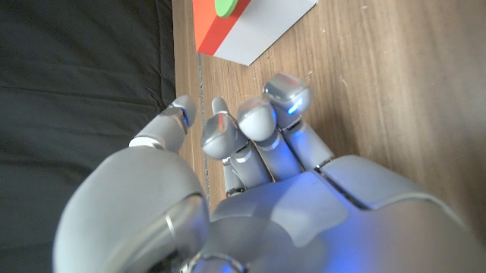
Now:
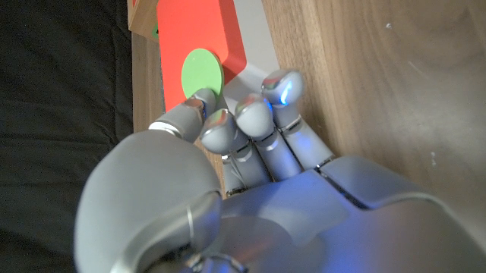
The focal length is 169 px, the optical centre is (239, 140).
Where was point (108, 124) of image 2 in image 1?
[155, 89]
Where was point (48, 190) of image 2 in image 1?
[115, 141]
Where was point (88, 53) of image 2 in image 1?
[137, 24]
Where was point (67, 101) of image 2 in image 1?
[124, 68]
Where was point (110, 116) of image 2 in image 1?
[157, 81]
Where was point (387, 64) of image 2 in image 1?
out of view
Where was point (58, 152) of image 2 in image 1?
[119, 111]
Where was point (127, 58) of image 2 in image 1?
[168, 27]
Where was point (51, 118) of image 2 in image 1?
[113, 83]
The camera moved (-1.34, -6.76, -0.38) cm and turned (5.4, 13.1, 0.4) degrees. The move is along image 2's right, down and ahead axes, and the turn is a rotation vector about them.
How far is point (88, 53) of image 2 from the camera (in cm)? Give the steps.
Match in image 1: (137, 24)
Lens distortion: small, but non-square pixels can throw off triangulation
Depth ≈ 55.2 cm
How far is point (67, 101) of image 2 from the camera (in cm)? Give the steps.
Match in image 1: (124, 68)
Lens distortion: small, but non-square pixels can throw off triangulation
Depth ≈ 49.8 cm
